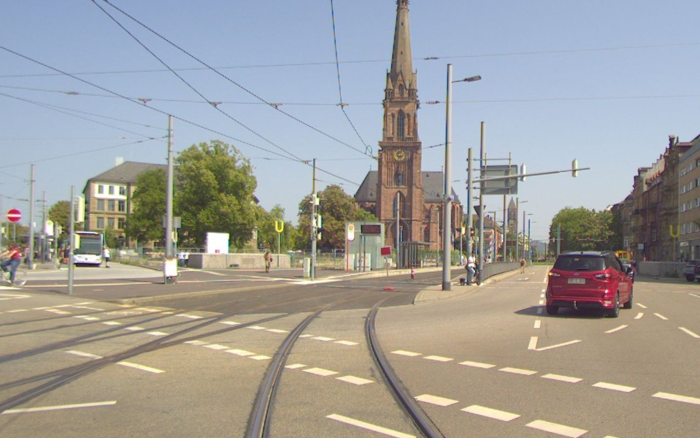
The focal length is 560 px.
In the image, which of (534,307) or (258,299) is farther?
(258,299)

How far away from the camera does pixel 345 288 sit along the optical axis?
68.9ft

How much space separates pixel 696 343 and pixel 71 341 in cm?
967

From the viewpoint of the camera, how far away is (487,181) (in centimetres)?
2938

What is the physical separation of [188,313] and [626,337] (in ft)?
29.3

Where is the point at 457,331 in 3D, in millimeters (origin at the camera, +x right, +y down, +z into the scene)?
(1944, 1949, 9843)

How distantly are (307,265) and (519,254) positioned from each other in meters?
29.7

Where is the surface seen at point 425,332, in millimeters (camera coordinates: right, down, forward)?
(1331, 1927, 9644)

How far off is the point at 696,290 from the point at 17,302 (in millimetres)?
21699

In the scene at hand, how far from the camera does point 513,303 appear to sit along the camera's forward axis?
14.7 metres

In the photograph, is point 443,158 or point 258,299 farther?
point 443,158

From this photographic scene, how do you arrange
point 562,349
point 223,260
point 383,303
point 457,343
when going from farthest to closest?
1. point 223,260
2. point 383,303
3. point 457,343
4. point 562,349

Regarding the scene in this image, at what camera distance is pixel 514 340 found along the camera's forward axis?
8.67 metres

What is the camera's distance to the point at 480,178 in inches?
1162

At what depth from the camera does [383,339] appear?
905 cm

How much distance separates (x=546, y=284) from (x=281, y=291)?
9.37 meters

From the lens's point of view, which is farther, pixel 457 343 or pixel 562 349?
pixel 457 343

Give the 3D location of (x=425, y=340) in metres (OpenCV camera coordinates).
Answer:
(1.23, 1.89, 8.88)

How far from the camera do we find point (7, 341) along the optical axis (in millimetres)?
9039

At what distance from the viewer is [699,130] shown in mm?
73978

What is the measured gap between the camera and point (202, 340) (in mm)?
8994

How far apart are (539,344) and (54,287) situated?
16643mm

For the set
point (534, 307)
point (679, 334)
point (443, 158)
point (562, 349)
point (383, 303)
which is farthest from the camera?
point (443, 158)
